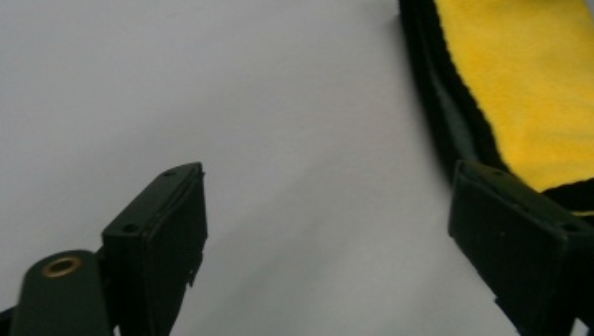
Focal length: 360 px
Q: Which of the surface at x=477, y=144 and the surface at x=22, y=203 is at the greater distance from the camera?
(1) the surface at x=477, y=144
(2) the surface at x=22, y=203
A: 1
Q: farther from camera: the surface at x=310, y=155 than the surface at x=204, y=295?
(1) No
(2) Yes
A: 2
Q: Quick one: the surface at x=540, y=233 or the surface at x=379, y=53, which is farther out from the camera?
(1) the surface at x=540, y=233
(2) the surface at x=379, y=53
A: 2
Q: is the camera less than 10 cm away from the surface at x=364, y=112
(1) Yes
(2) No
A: 2
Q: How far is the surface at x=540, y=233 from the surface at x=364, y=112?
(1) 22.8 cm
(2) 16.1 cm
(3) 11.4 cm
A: 2
